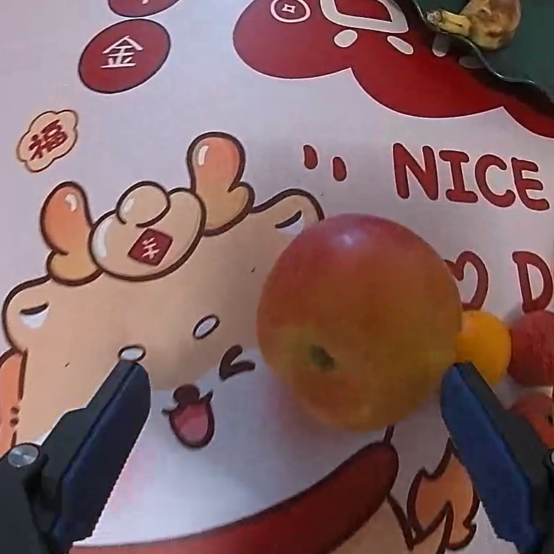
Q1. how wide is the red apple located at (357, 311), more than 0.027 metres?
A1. yes

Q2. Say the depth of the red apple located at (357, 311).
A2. 0.118 metres

